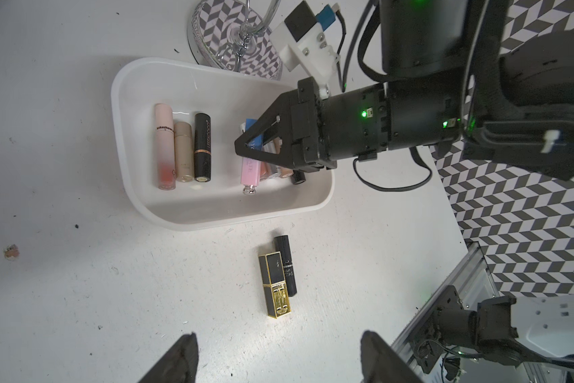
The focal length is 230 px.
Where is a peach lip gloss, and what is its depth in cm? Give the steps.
Pixel: (161, 110)
Opposite edges: (163, 103), (166, 190)
Size in the image = √((166 - 163)² + (190 - 103)²) = 87 px
Physical size ≈ 10.2 cm
Distance = focal length × physical size / size in the image = 230 × 10.2 / 87 = 27.0 cm
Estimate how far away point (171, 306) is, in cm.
25.1
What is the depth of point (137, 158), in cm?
26.6
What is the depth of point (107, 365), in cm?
21.6
